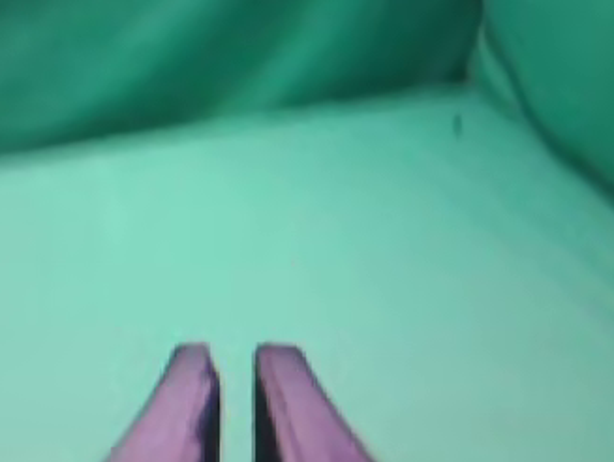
1. Let me know the depth of the spot at (509, 228). Answer in cm. Digits only.
64.1
2. Depth of the spot at (12, 66) from the viewer, in cm? Digits only.
71.9
3. For this photo, is the spot at (357, 203) or the spot at (62, 166) closer to the camera?
spot at (357, 203)
4. How far into the scene is the spot at (464, 177), counting from the camera, in cm? Digits only.
71.5
5. Tell me which of the spot at (138, 61) and the spot at (252, 329) is more distant from the lens.
spot at (138, 61)
6. Distance of the spot at (464, 177) relative to the spot at (252, 329), in cm? Digits only.
24.0
